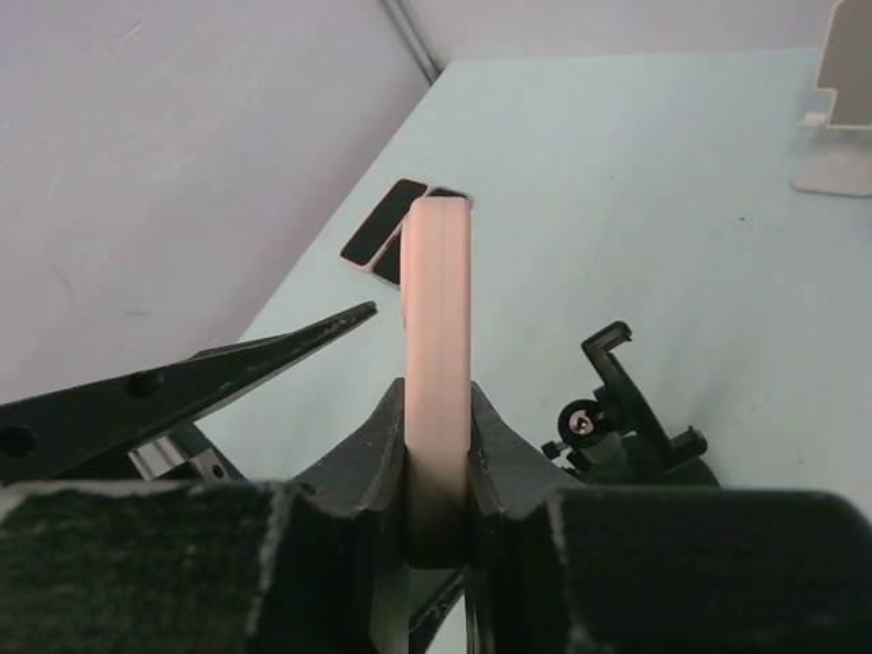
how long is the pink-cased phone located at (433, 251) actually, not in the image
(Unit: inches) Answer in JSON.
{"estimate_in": 3}
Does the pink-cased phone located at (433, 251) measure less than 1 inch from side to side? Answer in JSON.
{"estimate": true}
